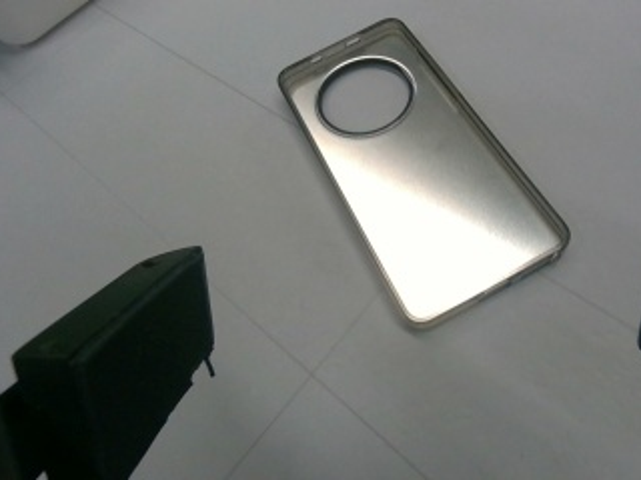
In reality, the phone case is 82 millimetres wide.
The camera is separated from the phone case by 209 millimetres.
